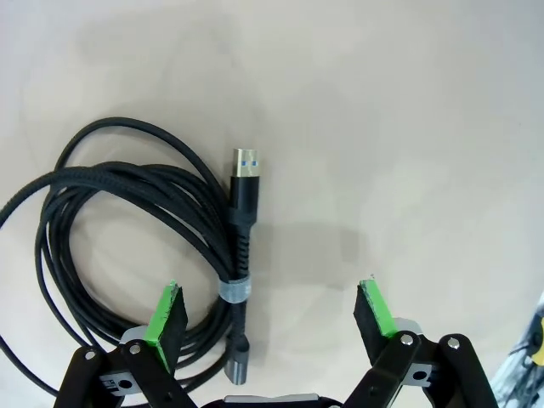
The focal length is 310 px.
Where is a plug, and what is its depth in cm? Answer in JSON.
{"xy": [245, 163], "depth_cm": 13.4}
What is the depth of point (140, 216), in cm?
15.3
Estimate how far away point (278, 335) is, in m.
0.174
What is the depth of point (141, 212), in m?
0.153
